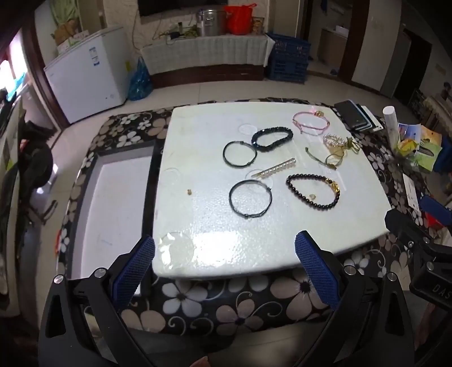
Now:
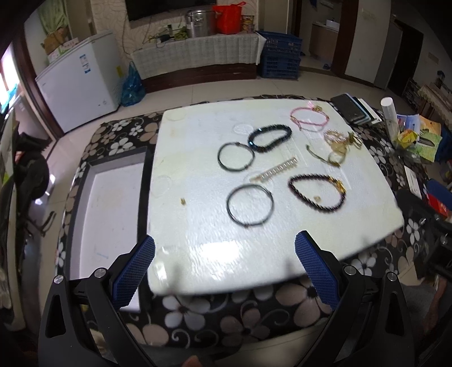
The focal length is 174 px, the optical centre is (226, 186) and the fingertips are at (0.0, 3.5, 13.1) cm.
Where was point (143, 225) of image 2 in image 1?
[149, 216]
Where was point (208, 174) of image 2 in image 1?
[213, 169]
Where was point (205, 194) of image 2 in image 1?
[210, 187]
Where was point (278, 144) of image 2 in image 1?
[279, 145]
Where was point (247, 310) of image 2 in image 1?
[242, 300]
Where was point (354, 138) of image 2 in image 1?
[352, 143]
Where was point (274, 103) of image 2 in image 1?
[278, 106]
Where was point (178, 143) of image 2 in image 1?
[186, 139]
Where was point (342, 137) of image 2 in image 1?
[340, 142]
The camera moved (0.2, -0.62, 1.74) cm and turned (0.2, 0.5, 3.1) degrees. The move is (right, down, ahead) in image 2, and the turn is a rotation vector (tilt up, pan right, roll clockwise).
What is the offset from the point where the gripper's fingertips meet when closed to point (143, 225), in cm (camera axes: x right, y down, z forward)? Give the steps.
In image 1: (149, 216)
Lens distortion: too large to triangulate
Depth by eye ≈ 23.7 cm
Right of the camera ≈ -12.4 cm
Down from the camera ≈ 5.9 cm
From the fingertips = (right, down, depth) − fingertips = (-12.4, 5.9, 23.7) − (0.0, 3.5, 13.1) = (-12.4, 2.4, 10.6) cm
Between the fingers? no
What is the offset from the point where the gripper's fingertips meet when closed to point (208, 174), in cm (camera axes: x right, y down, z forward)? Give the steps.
In image 1: (213, 169)
Lens distortion: small
Corrected for the turn = (213, 169) rotated by (-0.2, -0.5, -3.1) degrees = (211, 170)
Shift in y = 170 − 174 = -4 px, too small to triangulate
Depth by eye ≈ 19.8 cm
Right of the camera = (x − centre x) × depth / focal length = (208 − 226) × 19.8 / 174 = -2.0 cm
Down from the camera = (y − centre y) × depth / focal length = (174 − 186) × 19.8 / 174 = -1.4 cm
From the fingertips = (right, down, depth) − fingertips = (-2.0, -1.4, 19.8) − (0.0, 3.5, 13.1) = (-2.0, -4.9, 6.7) cm
Between the fingers? no
